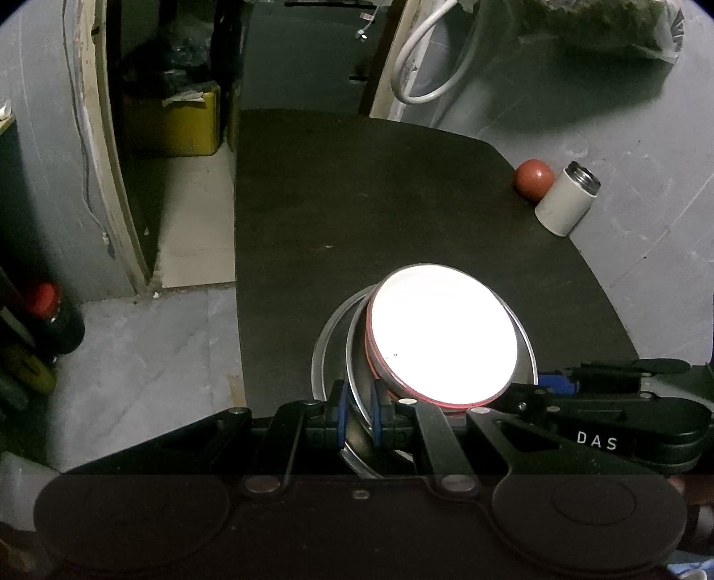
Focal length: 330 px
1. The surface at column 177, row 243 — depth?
1.155 m
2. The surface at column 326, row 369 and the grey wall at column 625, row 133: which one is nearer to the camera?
The surface at column 326, row 369
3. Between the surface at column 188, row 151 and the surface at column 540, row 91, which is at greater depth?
The surface at column 188, row 151
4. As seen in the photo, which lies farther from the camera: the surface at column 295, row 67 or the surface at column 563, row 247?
The surface at column 295, row 67
